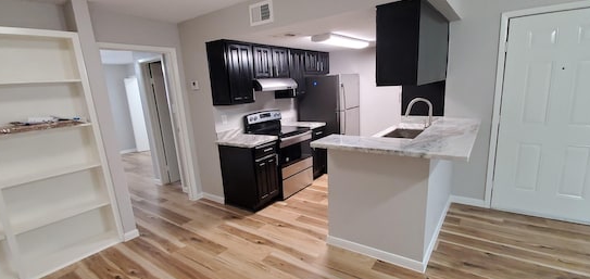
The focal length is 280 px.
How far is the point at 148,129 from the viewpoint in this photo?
4.67 metres

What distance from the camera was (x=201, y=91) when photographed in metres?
3.66

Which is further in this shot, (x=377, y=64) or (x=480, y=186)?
(x=480, y=186)

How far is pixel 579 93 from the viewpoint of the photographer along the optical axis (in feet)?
9.05

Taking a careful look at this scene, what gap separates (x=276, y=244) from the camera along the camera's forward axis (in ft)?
9.07

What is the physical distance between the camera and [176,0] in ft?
9.04

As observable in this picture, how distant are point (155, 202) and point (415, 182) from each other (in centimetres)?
352

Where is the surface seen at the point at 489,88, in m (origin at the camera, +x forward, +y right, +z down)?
(3.13, 2.11, -0.55)

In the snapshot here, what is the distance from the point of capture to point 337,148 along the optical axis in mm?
2341

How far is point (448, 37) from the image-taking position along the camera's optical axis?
3262mm

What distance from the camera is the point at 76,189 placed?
2809 mm

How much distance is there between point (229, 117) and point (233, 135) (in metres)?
0.25

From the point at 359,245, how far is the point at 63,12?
3.52m

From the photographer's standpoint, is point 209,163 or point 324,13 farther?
point 209,163

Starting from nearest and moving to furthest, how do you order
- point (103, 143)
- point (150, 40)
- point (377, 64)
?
point (377, 64), point (103, 143), point (150, 40)

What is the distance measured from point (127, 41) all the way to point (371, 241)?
3253mm

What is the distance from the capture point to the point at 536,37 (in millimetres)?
2847

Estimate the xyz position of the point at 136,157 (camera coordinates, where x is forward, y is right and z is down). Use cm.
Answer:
(684, -388, 46)

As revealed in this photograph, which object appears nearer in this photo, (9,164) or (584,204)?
(9,164)

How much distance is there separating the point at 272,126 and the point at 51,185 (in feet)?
9.01

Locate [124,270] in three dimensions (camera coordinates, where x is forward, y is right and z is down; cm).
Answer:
(247, -153, 118)

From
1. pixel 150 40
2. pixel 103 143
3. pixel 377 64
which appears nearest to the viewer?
pixel 377 64

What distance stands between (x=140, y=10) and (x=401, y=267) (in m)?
3.52
